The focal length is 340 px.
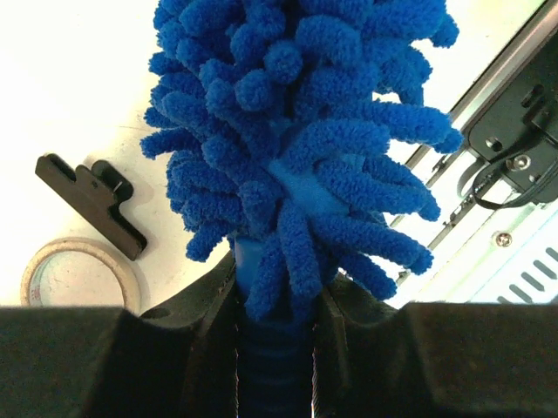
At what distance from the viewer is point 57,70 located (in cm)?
24.7

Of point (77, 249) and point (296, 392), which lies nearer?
point (296, 392)

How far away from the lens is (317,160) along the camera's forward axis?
9.0cm

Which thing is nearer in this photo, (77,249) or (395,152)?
(395,152)

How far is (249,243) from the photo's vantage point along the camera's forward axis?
0.325 feet

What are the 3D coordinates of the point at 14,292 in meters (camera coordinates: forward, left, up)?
(0.273, 0.214, -0.067)

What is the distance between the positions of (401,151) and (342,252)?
0.15 m

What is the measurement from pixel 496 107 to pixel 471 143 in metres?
0.03

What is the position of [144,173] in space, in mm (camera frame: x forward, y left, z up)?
(249, 98, 25)

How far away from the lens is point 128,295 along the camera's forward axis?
9.93 inches

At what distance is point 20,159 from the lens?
25.8 centimetres

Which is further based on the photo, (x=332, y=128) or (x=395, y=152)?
(x=395, y=152)

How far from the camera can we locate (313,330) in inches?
4.20

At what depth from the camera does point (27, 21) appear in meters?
0.24

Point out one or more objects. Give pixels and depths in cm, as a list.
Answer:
- tape roll (78, 274): 26.5 cm
- black clip (91, 200): 24.1 cm

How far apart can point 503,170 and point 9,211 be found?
0.36 metres

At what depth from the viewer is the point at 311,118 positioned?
0.09 metres

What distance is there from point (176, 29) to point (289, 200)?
0.06 meters
